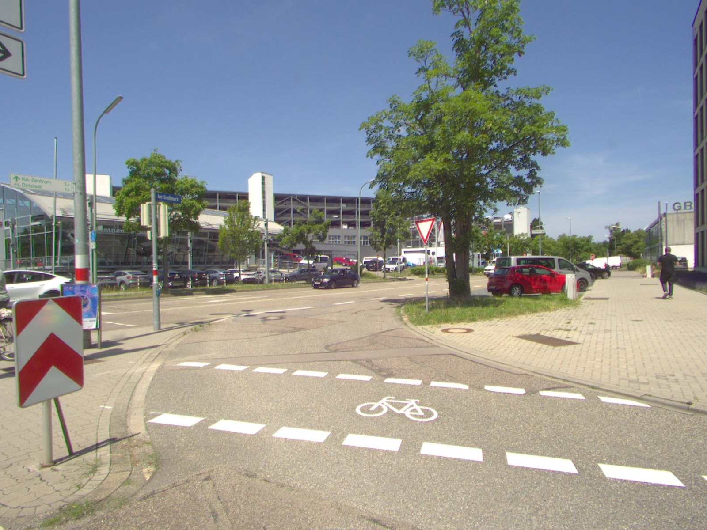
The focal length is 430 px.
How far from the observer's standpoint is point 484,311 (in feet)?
43.1

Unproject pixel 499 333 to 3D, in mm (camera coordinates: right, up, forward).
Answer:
(3360, -1522, 10113)

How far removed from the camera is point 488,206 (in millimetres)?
14904

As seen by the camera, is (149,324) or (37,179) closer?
(37,179)

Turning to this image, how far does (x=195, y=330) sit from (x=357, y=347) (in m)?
4.66

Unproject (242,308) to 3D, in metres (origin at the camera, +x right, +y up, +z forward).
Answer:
(-4.38, -1.66, 16.92)

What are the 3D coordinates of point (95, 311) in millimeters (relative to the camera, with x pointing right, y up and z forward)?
(-5099, -880, 8366)

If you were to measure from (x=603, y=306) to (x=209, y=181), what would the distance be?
67.6 feet

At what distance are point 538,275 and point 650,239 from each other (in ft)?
248

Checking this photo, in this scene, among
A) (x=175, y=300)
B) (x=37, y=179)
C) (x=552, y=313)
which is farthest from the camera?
(x=175, y=300)

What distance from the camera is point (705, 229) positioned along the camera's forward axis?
127ft

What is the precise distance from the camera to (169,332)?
10.4 meters

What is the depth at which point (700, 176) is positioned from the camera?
132 feet

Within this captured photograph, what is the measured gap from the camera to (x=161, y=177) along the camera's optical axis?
25994 millimetres

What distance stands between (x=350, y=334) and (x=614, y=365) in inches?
213

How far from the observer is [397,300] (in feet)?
69.1

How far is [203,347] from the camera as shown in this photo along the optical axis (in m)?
8.59

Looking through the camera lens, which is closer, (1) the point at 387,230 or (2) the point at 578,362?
(2) the point at 578,362

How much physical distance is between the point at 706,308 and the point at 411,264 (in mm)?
52607

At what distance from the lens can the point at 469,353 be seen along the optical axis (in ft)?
27.1

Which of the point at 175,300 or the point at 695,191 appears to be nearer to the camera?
the point at 175,300

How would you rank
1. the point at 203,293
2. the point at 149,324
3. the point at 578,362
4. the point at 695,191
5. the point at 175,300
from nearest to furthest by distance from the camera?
the point at 578,362, the point at 149,324, the point at 175,300, the point at 203,293, the point at 695,191

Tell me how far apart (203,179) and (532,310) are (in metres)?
19.3
